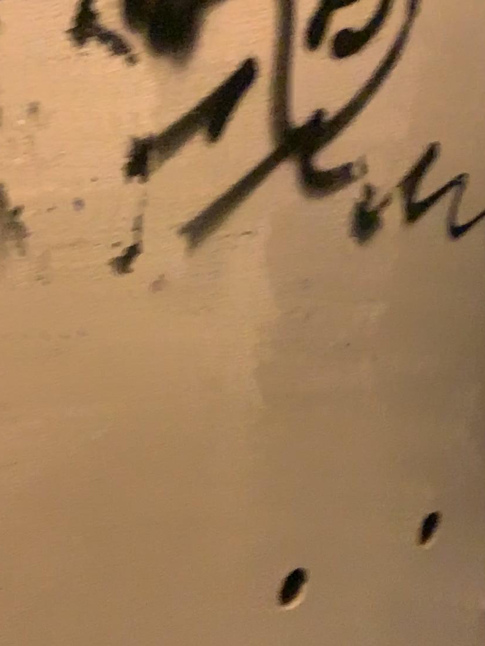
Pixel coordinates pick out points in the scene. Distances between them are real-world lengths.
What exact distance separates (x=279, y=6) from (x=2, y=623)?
85 centimetres

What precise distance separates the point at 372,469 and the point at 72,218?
2.64ft

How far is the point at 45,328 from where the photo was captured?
1.09 m

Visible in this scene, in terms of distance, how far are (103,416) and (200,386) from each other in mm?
162

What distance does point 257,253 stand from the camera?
130 centimetres

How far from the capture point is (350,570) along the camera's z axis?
1677mm

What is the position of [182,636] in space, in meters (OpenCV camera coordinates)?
(-0.09, 0.47, 1.40)

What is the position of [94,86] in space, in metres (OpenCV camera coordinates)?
(-0.17, -0.27, 1.06)

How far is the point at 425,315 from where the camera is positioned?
1643mm

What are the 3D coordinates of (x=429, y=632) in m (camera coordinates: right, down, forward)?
(0.38, 0.63, 1.95)

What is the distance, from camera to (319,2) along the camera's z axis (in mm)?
1267

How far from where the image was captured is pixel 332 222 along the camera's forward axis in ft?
4.60

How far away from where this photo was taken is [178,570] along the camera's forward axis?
1.35 m

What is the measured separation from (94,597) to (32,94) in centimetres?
66

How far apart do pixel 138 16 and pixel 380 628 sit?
49.0 inches

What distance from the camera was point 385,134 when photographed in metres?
1.44

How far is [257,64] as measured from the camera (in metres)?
1.22
